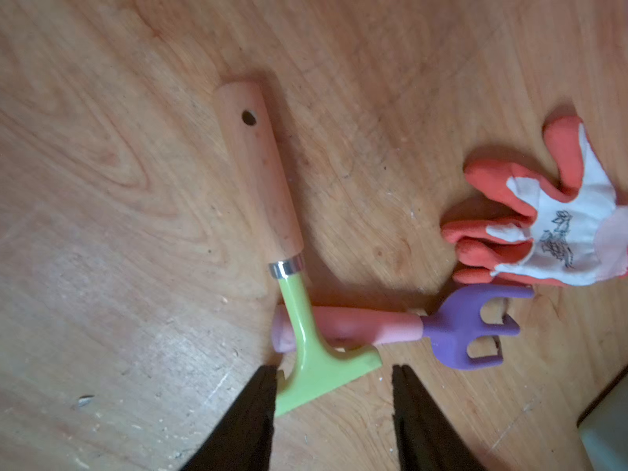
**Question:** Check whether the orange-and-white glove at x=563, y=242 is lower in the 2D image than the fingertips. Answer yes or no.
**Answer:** no

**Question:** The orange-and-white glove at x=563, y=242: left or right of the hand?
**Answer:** right

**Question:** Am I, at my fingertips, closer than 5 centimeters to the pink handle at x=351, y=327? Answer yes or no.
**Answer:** no

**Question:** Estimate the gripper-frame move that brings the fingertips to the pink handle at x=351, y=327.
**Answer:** 1.3 centimeters right, 3.9 centimeters down and 5.9 centimeters forward

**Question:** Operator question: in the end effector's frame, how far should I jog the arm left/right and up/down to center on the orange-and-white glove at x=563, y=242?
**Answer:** 19.4 centimeters right and 2.2 centimeters down

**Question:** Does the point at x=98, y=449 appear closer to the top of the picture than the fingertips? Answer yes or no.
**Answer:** no

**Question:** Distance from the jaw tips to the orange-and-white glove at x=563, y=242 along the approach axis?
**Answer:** about 12.9 centimeters

